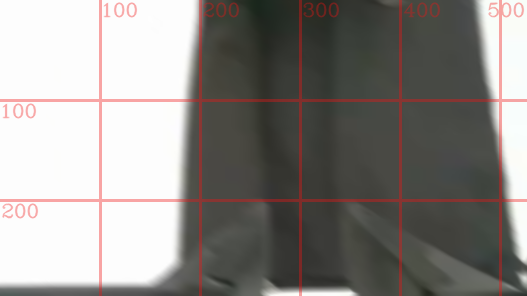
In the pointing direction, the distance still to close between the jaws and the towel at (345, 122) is 12.8 centimeters.
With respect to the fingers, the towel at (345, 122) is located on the right.
